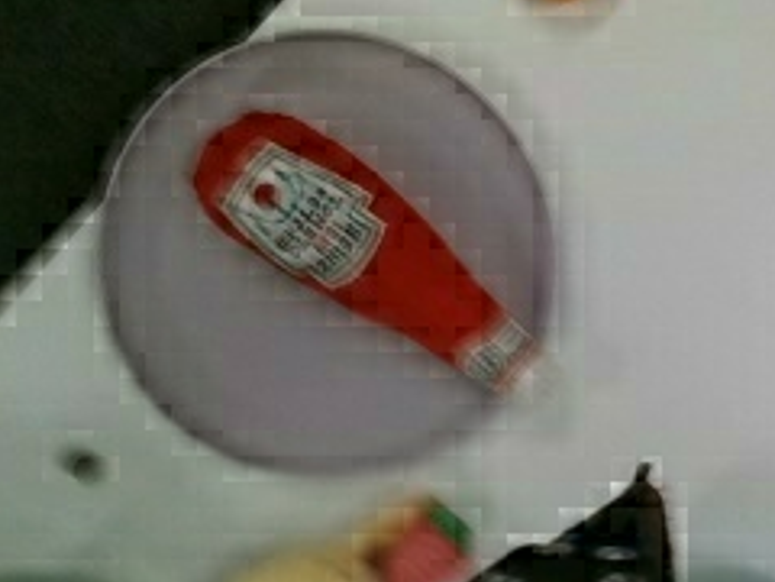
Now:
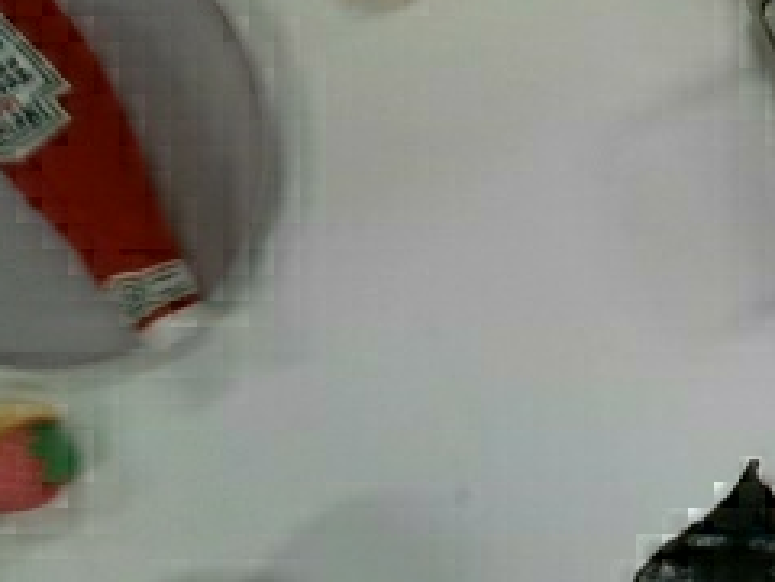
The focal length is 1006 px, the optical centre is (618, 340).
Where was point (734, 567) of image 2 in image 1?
on the gripper
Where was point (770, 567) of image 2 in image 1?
on the gripper
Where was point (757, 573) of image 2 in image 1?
on the gripper
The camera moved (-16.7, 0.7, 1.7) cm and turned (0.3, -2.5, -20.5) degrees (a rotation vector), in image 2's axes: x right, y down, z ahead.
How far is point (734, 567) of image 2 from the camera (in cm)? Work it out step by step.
In image 1: it moves with the camera, so can't triangulate
Depth: about 13.1 cm
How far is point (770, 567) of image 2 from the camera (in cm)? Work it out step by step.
In image 1: it moves with the camera, so can't triangulate
Depth: about 13.0 cm
